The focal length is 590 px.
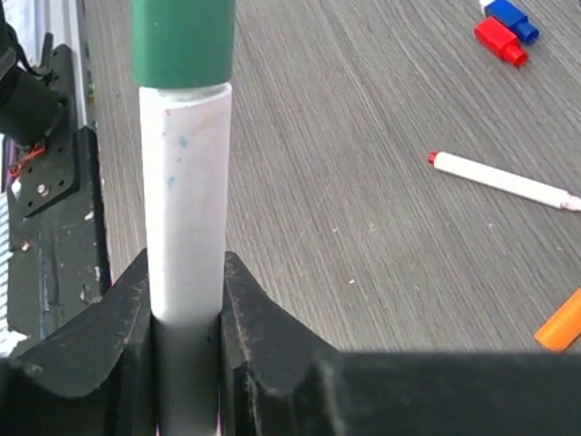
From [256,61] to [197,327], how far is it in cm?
37.7

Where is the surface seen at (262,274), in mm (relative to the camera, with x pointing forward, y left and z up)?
(370, 19, -35)

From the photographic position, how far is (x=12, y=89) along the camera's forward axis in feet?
1.58

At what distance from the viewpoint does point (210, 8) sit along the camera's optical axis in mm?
65

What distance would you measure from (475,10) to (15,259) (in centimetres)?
40.9

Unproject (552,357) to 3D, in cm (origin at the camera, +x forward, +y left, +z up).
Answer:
(3.7, -1.5, -0.8)

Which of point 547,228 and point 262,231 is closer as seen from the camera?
point 547,228

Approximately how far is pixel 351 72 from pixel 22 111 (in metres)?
0.30

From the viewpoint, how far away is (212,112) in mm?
73

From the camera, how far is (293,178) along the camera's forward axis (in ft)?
1.27

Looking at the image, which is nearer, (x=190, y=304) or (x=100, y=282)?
(x=190, y=304)

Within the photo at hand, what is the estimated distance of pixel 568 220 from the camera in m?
0.30

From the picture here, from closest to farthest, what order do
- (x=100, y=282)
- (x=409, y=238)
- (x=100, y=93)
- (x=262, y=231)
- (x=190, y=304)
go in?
(x=190, y=304) < (x=409, y=238) < (x=262, y=231) < (x=100, y=282) < (x=100, y=93)

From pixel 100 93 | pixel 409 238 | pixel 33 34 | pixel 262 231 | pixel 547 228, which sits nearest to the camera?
pixel 547 228

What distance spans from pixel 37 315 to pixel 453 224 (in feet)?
1.06

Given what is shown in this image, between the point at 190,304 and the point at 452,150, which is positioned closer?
the point at 190,304

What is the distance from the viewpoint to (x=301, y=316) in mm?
346

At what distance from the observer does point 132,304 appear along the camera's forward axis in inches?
4.01

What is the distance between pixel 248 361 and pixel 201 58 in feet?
0.13

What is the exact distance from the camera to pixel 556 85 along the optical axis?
331 millimetres

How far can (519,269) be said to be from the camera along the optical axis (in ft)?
0.99

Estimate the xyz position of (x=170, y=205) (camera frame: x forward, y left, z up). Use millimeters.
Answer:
(81, 17, 2)

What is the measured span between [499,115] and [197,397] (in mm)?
283
